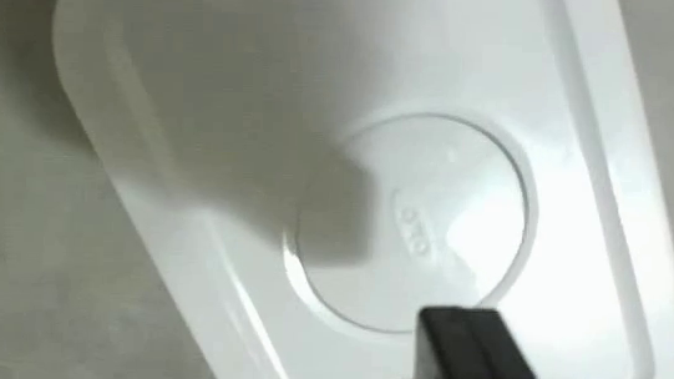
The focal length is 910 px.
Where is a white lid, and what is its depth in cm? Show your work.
Location: (379, 95)
Edge pixels: (128, 212), (638, 90)
Apparent size = √((638 − 128)² + (212 − 90)²) = 524 px
Physical size ≈ 10.9 cm
Depth = focal length × physical size ÷ apparent size = 910 × 10.9 ÷ 524 = 18.9 cm
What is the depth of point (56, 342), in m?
0.387
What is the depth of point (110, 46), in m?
0.176
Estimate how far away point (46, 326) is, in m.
0.383
